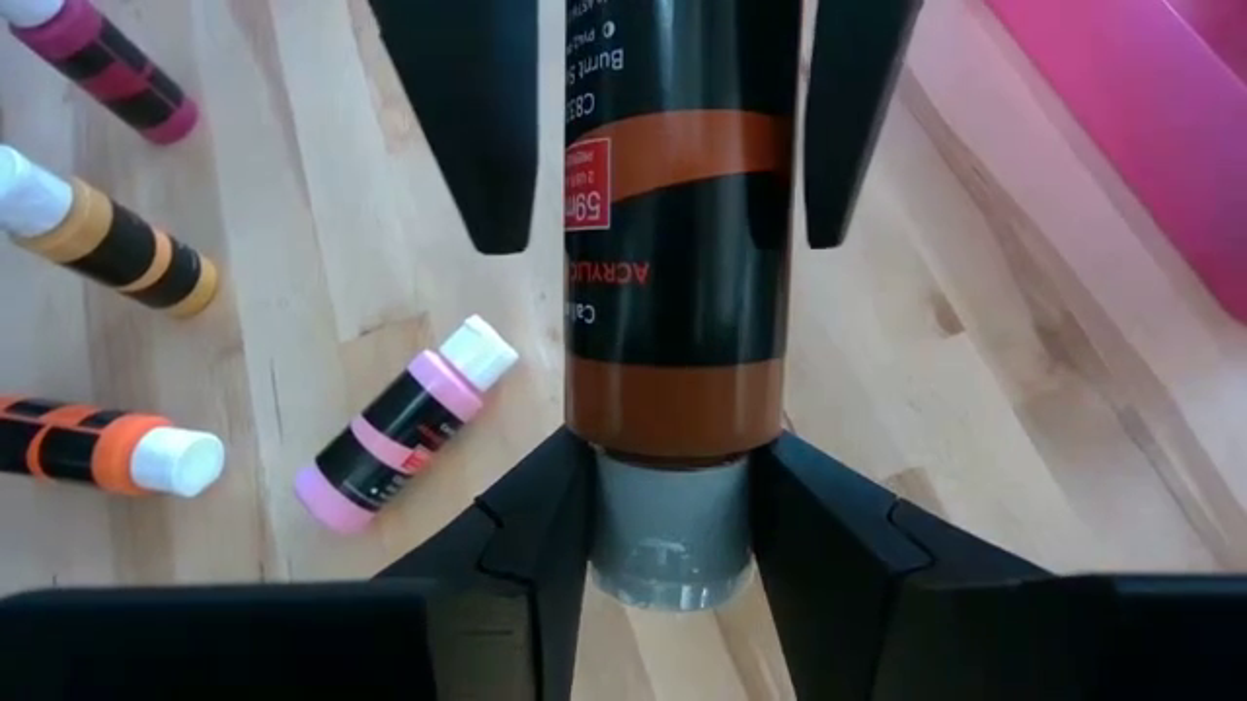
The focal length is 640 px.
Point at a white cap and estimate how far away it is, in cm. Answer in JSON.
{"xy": [482, 357], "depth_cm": 25.9}
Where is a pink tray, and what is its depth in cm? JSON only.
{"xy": [1140, 59], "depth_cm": 25.0}
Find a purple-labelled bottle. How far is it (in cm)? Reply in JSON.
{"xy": [71, 49], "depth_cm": 28.4}
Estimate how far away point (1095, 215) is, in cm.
27.8
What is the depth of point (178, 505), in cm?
27.8
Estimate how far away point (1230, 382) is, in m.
0.25
